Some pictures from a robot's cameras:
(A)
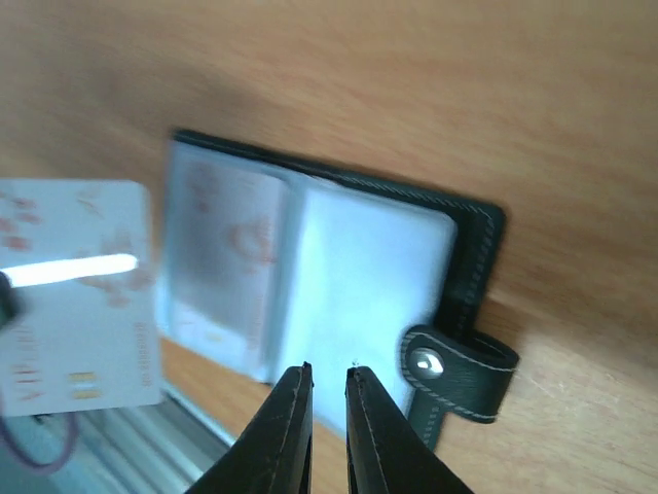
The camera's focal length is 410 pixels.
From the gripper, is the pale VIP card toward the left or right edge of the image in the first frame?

Left

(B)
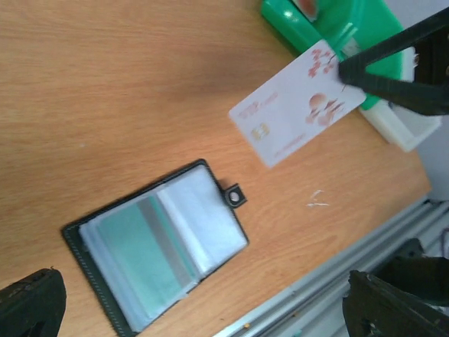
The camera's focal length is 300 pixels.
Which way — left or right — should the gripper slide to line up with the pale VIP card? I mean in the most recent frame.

Right

